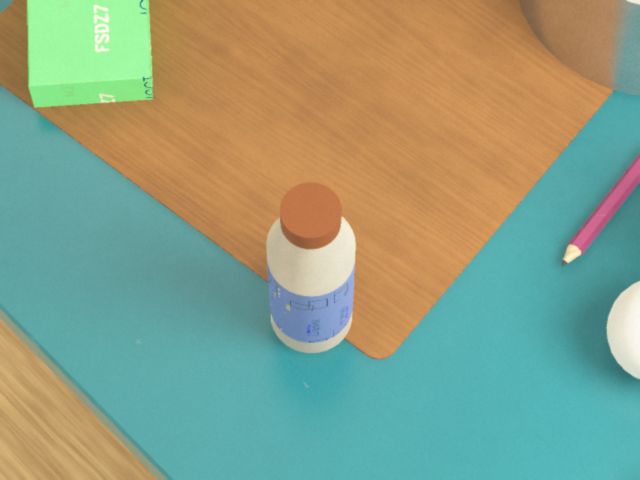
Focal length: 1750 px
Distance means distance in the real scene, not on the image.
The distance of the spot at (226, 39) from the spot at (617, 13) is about 23.4 cm.
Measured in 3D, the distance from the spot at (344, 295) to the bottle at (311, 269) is 4.5 cm.
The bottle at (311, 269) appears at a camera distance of 86.5 cm.
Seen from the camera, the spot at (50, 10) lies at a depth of 101.8 cm.
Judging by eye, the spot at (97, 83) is 100.1 cm from the camera.
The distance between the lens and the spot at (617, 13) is 95.5 cm.
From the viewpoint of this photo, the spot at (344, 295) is 90.4 cm away.
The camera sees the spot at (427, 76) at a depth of 103.0 cm.
